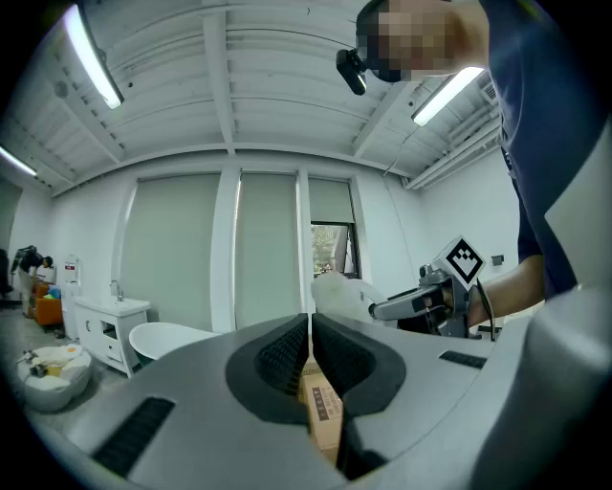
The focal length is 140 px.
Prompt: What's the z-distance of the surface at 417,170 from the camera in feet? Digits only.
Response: 7.3

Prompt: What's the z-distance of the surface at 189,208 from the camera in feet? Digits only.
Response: 4.9

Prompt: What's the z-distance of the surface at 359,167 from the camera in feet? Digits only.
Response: 6.9

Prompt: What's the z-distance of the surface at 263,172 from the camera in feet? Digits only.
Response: 6.0

